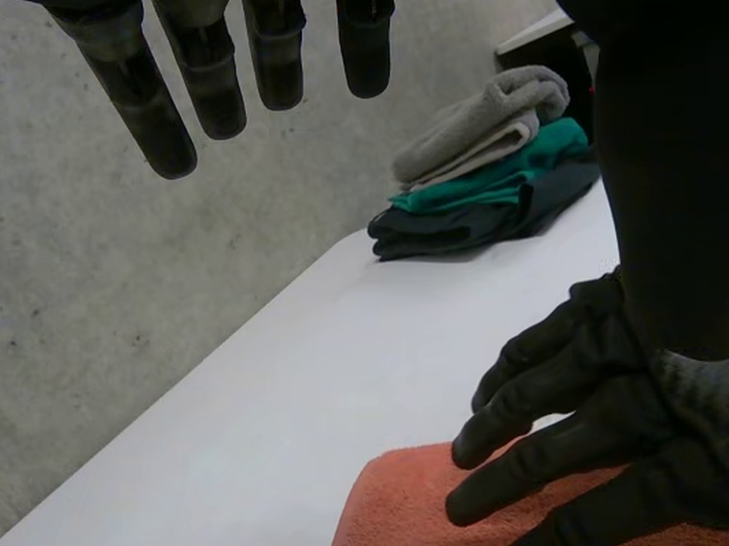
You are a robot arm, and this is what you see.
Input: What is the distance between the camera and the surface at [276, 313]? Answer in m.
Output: 0.768 m
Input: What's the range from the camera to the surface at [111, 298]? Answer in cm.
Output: 65.9 cm
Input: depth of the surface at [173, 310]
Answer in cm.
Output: 71.8 cm
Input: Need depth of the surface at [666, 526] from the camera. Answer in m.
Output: 0.152 m
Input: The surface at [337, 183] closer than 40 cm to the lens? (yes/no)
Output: no
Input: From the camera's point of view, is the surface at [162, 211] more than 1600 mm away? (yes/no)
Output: no
